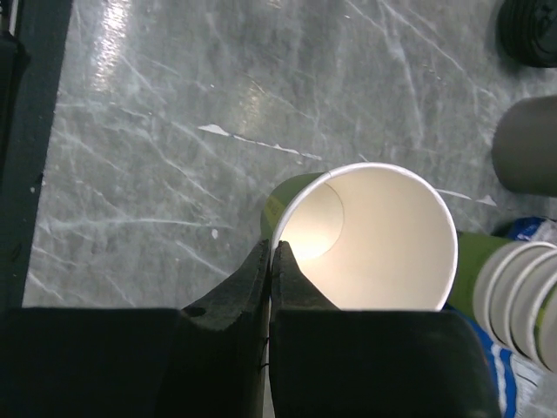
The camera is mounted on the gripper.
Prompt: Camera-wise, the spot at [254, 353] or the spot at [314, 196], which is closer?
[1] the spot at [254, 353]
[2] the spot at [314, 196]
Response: [1] the spot at [254, 353]

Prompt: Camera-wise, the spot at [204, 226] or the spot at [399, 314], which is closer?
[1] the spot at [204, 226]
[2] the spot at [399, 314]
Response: [2] the spot at [399, 314]

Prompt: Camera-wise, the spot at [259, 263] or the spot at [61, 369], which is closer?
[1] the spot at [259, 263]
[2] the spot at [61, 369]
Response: [2] the spot at [61, 369]

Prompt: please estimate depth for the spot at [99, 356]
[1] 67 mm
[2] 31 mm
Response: [2] 31 mm

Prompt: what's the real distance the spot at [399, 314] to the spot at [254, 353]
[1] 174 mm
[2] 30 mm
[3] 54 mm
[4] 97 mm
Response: [3] 54 mm

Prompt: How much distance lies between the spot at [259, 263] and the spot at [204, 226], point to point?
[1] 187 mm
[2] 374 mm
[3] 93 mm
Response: [1] 187 mm

